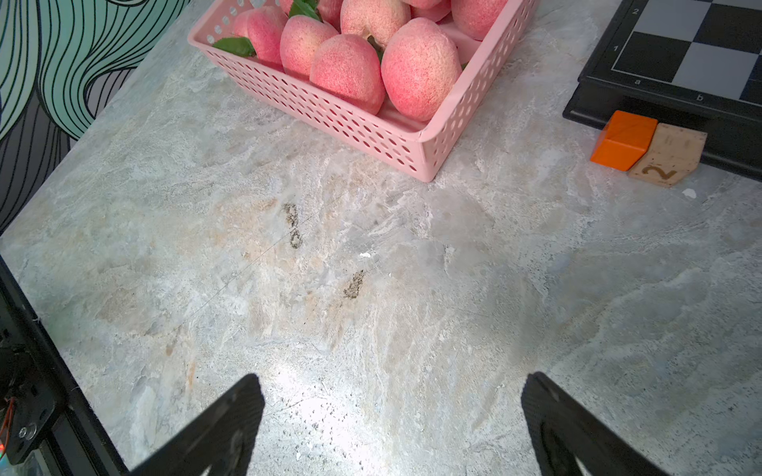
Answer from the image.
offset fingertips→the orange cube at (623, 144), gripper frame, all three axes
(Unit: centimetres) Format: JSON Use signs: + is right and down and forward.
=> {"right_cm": 18.3, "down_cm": -5.4, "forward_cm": 15.4}
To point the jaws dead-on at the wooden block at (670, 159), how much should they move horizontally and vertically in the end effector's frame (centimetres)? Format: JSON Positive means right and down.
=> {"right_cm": 20.6, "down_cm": -4.7}
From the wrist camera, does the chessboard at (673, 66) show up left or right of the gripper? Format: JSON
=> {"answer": "right"}
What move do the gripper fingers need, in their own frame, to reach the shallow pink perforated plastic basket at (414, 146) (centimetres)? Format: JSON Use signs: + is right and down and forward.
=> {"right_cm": 2.0, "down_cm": -5.3, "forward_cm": 15.4}
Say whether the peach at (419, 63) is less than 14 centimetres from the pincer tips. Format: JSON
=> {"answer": false}
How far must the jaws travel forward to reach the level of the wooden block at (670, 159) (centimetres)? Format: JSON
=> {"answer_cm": 13.7}
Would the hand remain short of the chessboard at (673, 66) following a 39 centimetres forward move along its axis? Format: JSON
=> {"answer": false}
